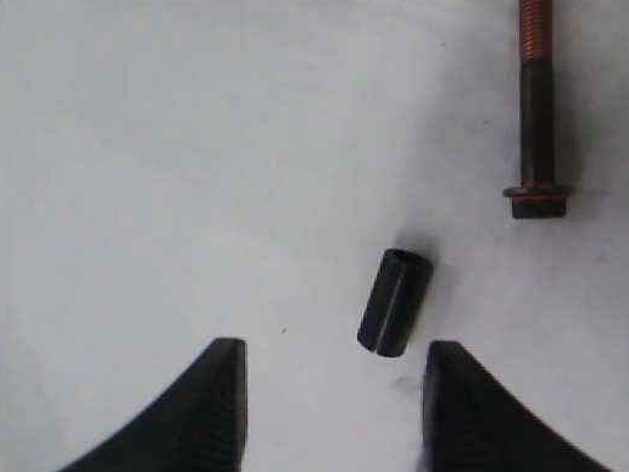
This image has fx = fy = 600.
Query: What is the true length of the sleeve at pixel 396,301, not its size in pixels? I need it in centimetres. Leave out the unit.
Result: 3.6
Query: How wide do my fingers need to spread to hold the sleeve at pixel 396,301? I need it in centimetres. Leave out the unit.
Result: 1.8
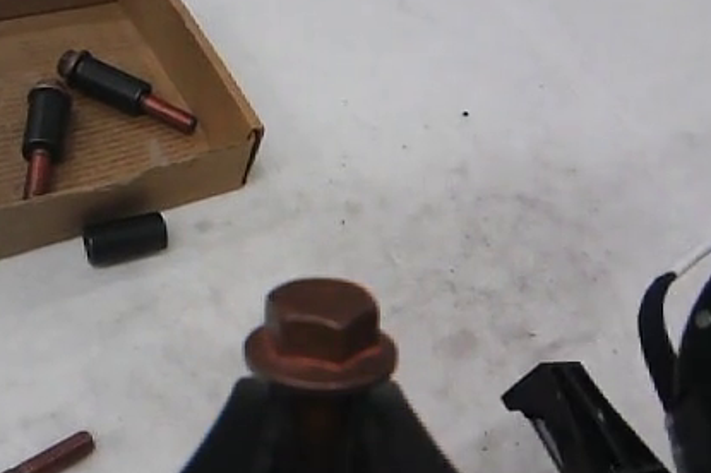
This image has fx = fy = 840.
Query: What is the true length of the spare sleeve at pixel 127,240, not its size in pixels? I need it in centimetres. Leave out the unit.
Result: 3.6
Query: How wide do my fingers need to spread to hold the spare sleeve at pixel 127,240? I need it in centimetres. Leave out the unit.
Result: 1.9
